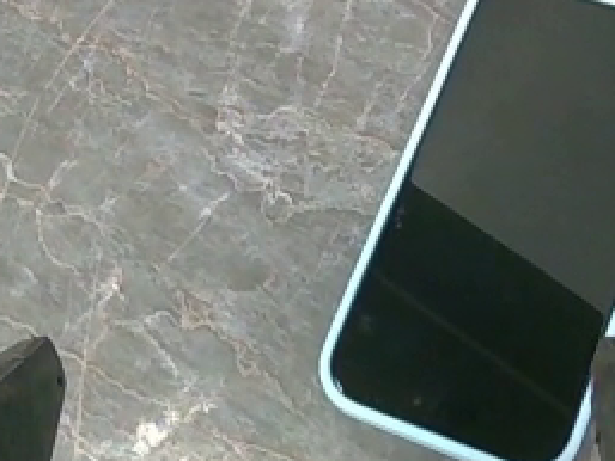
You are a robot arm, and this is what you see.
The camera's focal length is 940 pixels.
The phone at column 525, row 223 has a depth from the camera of 0.270 meters.
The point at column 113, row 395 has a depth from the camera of 0.284 meters.
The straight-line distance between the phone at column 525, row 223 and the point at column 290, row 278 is 0.073 meters.
